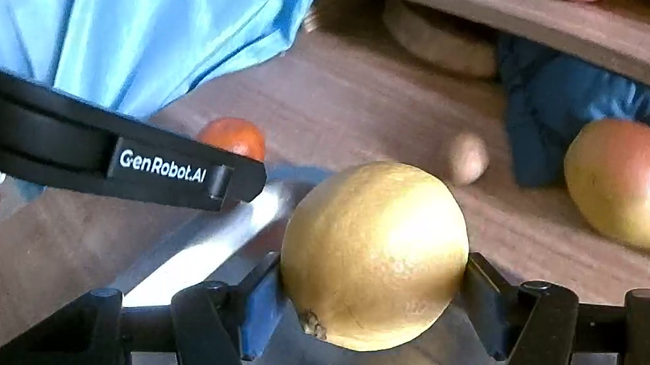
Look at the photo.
| the yellow lemon span across | 4.6 centimeters |
| the yellow lemon observed depth | 10.9 centimeters |
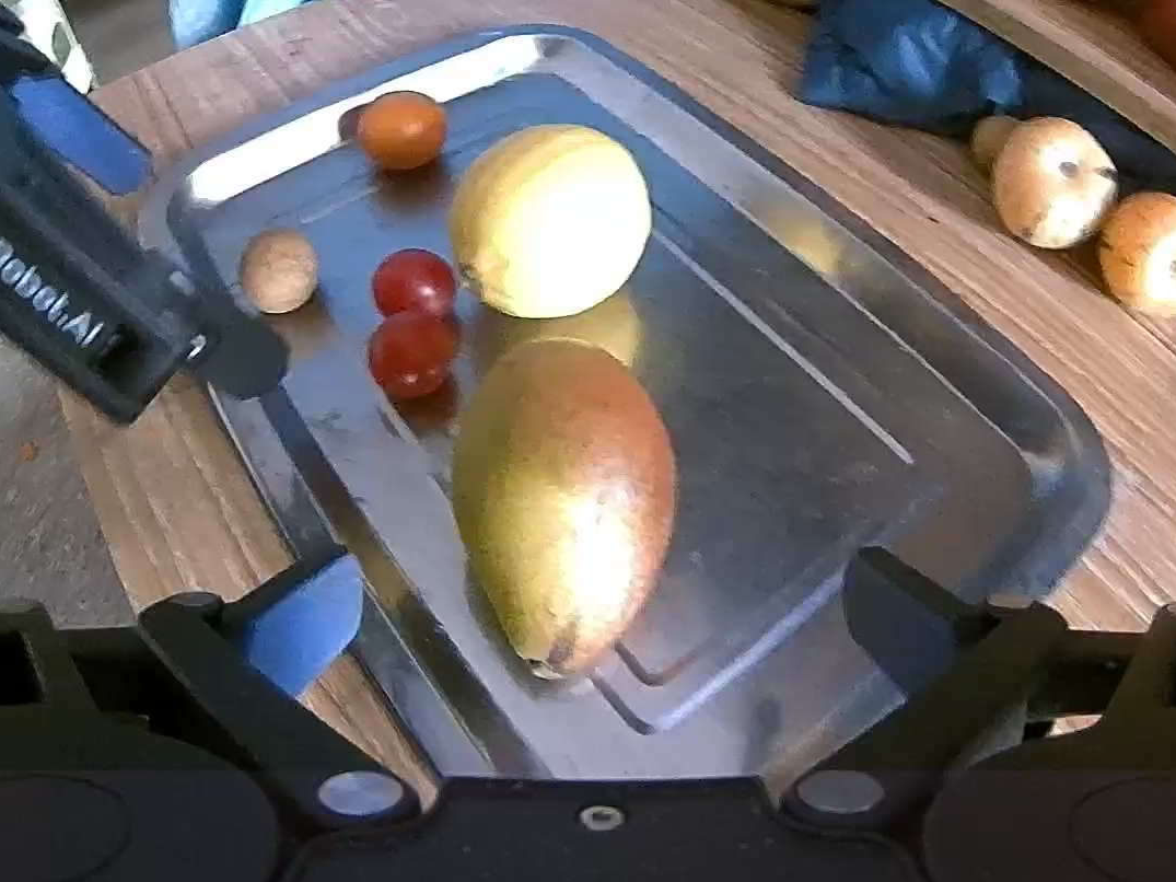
| the mango span across | 4.7 centimeters |
| the raised wooden shelf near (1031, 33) observed depth | 26.9 centimeters |
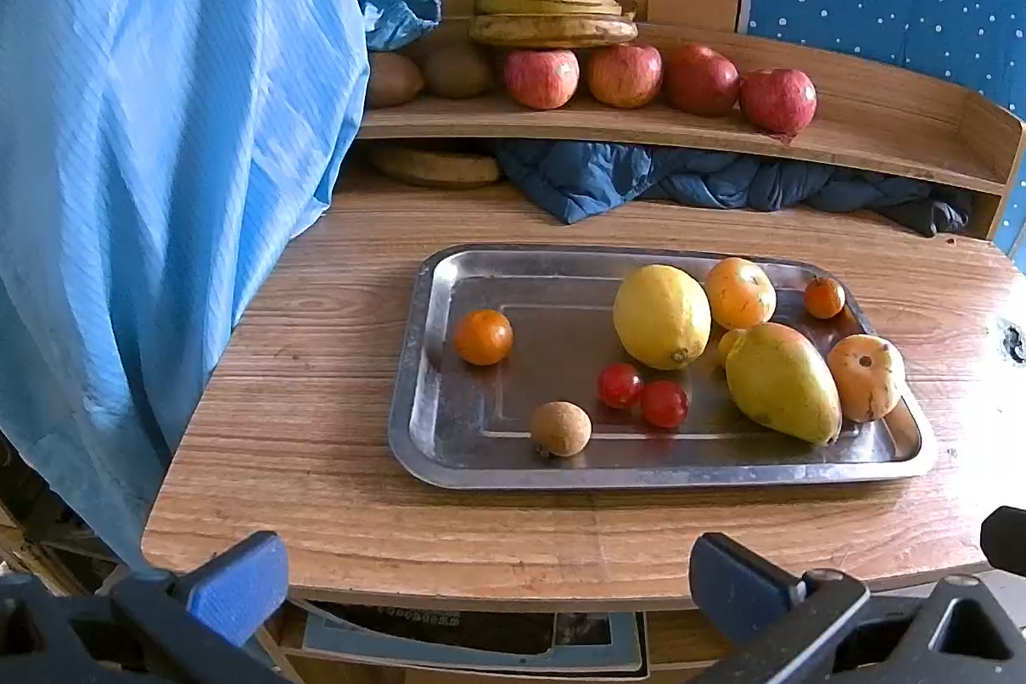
| the lemon span across | 5.5 centimeters |
| the small brown fruit near (560, 429) observed depth | 29.8 centimeters |
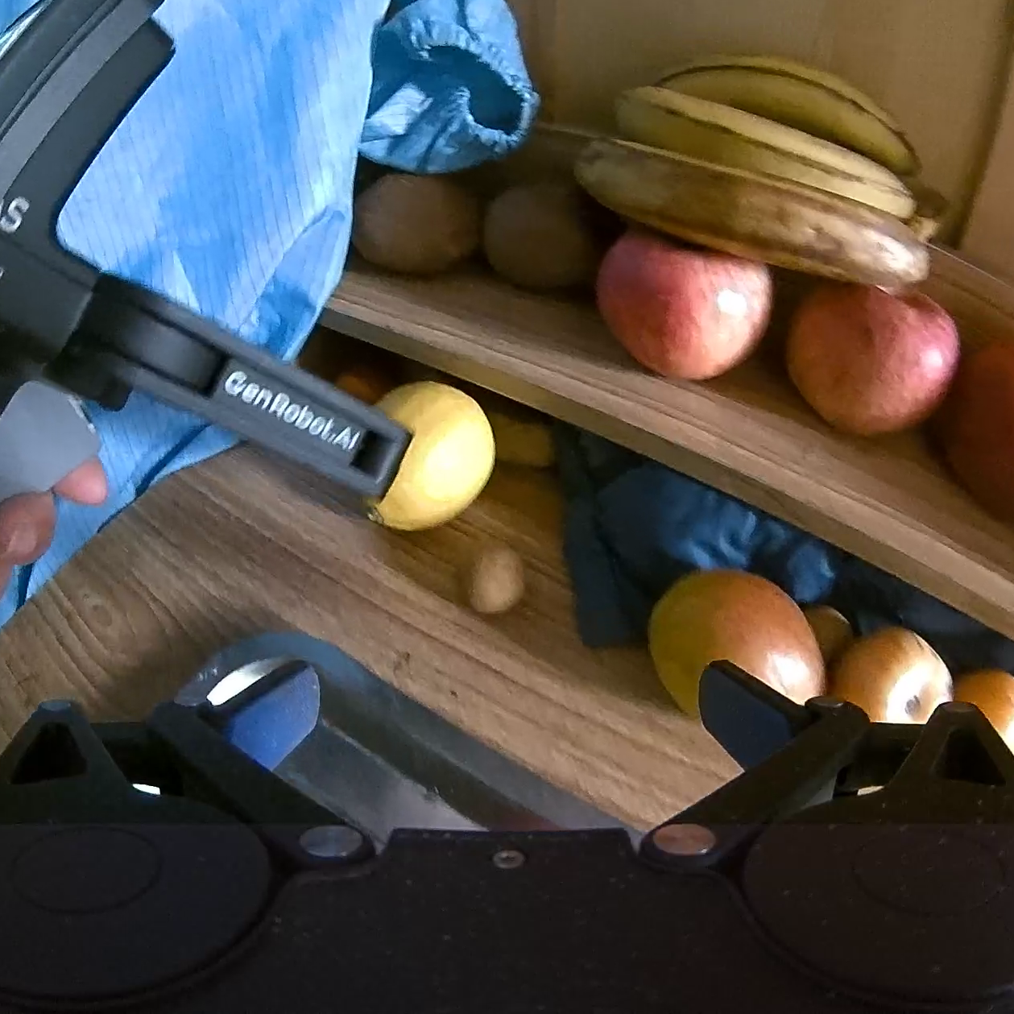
| the small brown fruit observed depth | 20.7 centimeters |
